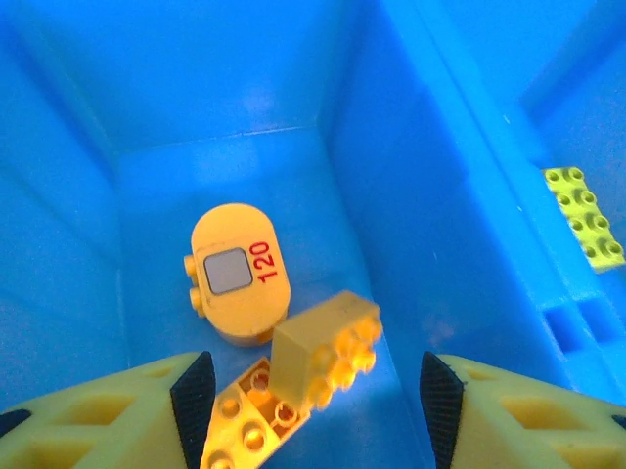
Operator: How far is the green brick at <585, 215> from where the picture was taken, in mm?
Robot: 217
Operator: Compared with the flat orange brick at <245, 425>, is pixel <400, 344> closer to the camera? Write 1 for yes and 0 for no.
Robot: 0
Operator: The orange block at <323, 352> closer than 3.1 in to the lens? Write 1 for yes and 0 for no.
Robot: 0
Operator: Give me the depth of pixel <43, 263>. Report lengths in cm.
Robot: 12.3
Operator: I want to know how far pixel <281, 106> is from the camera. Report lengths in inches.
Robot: 8.7
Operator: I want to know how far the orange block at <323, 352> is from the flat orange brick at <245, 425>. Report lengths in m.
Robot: 0.054
